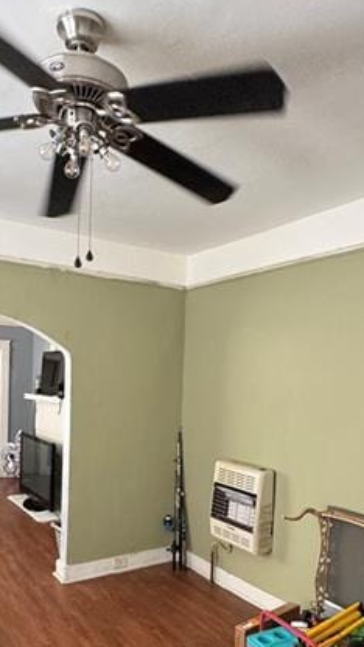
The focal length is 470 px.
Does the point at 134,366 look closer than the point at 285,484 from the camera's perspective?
No

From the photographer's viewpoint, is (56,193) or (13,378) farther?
(13,378)

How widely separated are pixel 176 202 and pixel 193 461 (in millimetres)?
2157

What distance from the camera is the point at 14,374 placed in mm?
7613

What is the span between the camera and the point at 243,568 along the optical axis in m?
3.36

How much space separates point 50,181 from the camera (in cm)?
214

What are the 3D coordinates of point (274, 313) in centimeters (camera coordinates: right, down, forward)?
(64, -4, 342)

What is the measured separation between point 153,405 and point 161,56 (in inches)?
111

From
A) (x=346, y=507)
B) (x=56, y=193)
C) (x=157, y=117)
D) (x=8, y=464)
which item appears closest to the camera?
(x=157, y=117)

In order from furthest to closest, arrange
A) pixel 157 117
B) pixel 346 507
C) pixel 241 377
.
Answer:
pixel 241 377, pixel 346 507, pixel 157 117

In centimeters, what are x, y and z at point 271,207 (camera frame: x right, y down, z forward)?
(53, -66, 304)

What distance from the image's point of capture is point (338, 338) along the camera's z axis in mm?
2935

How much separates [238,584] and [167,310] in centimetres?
232

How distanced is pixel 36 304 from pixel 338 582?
9.13 feet

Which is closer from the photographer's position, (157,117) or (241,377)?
(157,117)

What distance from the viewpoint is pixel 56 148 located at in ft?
5.23

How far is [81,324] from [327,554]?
2.40 metres

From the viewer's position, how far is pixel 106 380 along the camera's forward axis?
12.5ft

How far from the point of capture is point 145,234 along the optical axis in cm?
366

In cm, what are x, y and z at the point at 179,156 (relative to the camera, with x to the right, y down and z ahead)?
(-1, -57, 182)

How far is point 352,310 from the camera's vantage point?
2.88m

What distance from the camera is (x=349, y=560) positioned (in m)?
2.63

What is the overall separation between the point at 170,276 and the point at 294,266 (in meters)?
1.21
